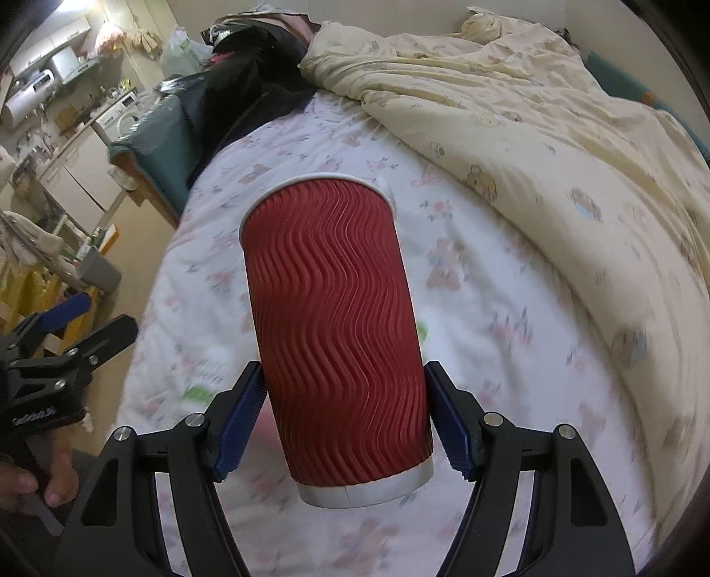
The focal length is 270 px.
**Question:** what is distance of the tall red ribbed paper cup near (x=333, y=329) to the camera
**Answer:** Approximately 90 mm.

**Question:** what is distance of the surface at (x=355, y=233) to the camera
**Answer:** Approximately 101 mm.

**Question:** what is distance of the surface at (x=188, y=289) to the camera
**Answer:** Approximately 362 mm.

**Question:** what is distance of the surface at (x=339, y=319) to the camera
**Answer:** Approximately 91 mm.

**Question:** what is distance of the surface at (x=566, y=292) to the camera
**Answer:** Approximately 248 mm.

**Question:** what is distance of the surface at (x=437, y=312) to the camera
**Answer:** Approximately 293 mm.

